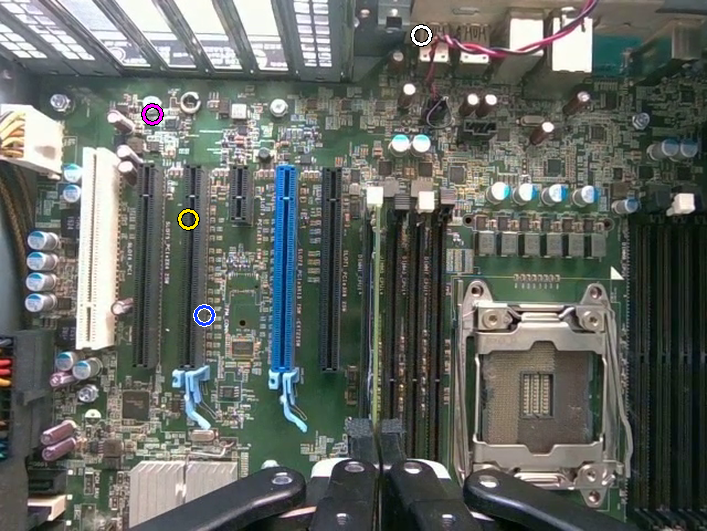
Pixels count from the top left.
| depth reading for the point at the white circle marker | 18.7 cm. |
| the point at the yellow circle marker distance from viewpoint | 19.4 cm. |
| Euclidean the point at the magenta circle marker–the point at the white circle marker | 12.6 cm. |
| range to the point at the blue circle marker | 19.7 cm. |
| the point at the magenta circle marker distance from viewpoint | 20.0 cm. |
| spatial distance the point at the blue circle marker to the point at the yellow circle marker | 4.4 cm. |
